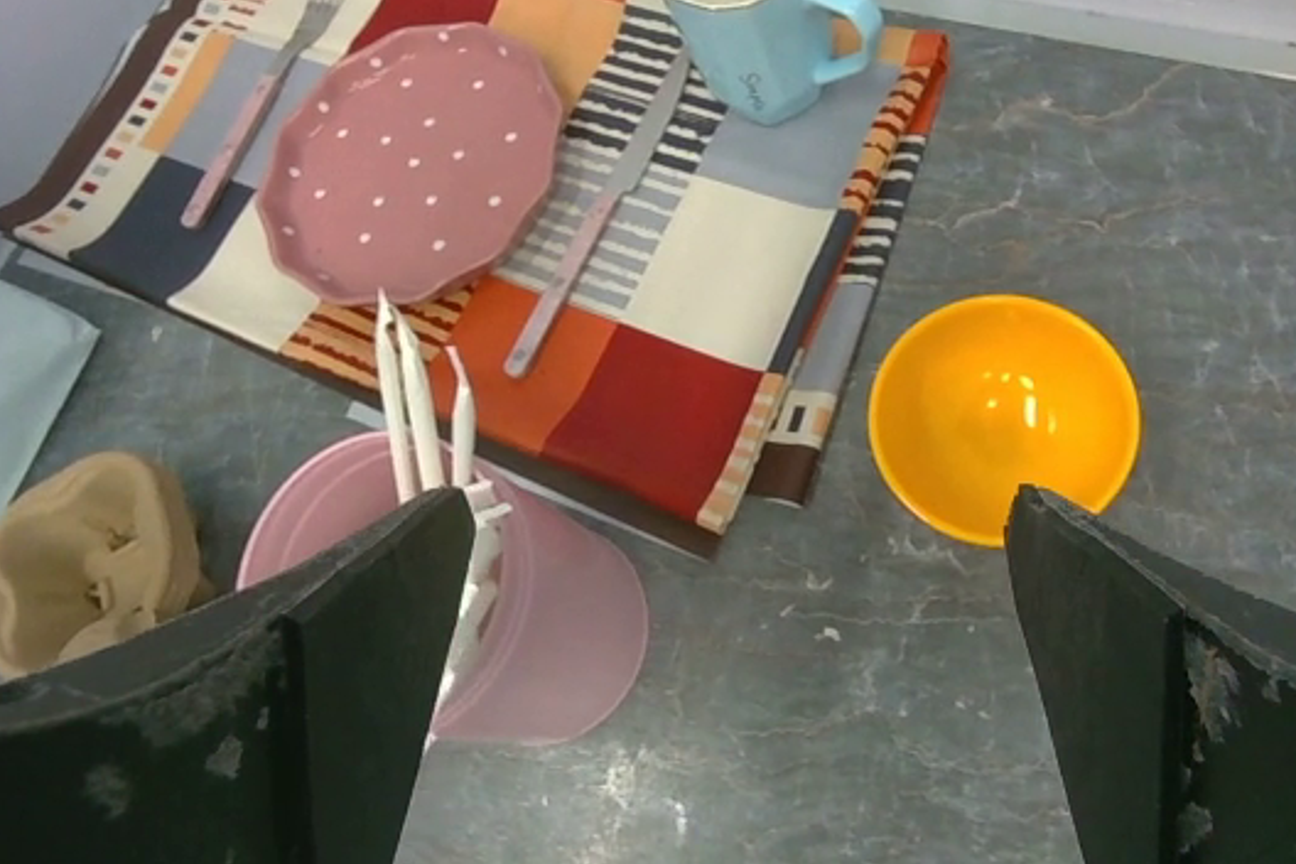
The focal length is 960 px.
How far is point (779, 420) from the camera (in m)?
0.48
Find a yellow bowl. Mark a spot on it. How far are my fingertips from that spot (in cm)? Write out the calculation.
Where the fingertips would meet: at (736, 509), depth ≈ 14.9 cm
Yellow bowl: at (1000, 418), depth ≈ 43.9 cm
Forward = object depth - fingertip depth = 43.9 - 14.9 = 29.0 cm
Right of the fingertips ≈ 11.7 cm
Down from the fingertips ≈ -0.1 cm
Distance = √(forward² + right² + down²) = √(29.0² + 11.7² + (-0.1)²) = 31.3 cm
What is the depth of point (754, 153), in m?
0.54
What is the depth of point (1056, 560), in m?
0.13
